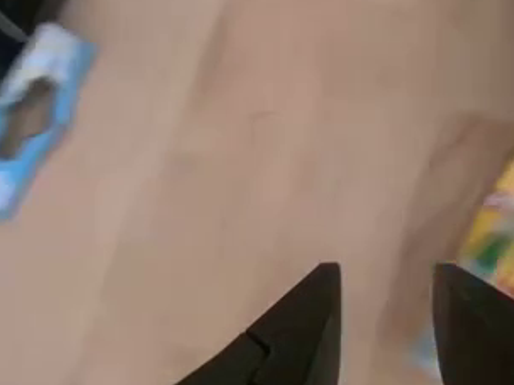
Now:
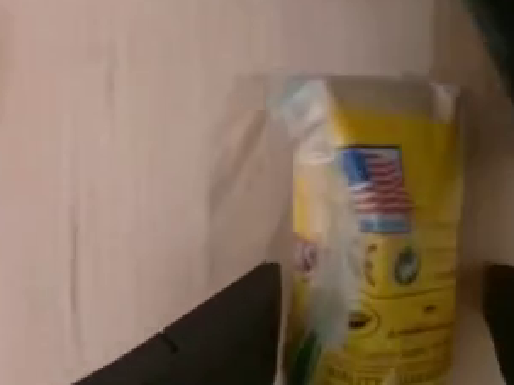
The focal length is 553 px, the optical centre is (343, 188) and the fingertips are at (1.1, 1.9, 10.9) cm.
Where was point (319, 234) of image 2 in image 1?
out of view
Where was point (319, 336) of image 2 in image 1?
[510, 236]
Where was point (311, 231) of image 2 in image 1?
out of view
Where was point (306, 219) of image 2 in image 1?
[511, 182]
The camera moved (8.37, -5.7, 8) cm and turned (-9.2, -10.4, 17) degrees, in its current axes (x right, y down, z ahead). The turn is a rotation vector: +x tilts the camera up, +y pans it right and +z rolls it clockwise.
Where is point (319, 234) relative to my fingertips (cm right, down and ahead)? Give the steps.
Match in image 1: out of view, so can't triangulate
Estimated depth ≈ 9.0 cm
Right of the camera = (x − centre x) × depth / focal length = (319 − 343) × 9.0 / 553 = -0.4 cm
Down from the camera = (y − centre y) × depth / focal length = (234 − 188) × 9.0 / 553 = 0.7 cm
Offset = (right, down, depth) − fingertips = (-0.4, 0.7, 9.0) − (1.1, 1.9, 10.9) = (-1.5, -1.2, -1.9) cm
Would the fingertips close on that exact spot? maybe
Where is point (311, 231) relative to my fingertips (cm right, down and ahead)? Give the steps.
Match in image 1: out of view, so can't triangulate
Estimated depth ≈ 9.1 cm
Right of the camera = (x − centre x) × depth / focal length = (311 − 343) × 9.1 / 553 = -0.5 cm
Down from the camera = (y − centre y) × depth / focal length = (231 − 188) × 9.1 / 553 = 0.7 cm
Offset = (right, down, depth) − fingertips = (-0.5, 0.7, 9.1) − (1.1, 1.9, 10.9) = (-1.6, -1.2, -1.8) cm
Would the fingertips close on that exact spot? maybe
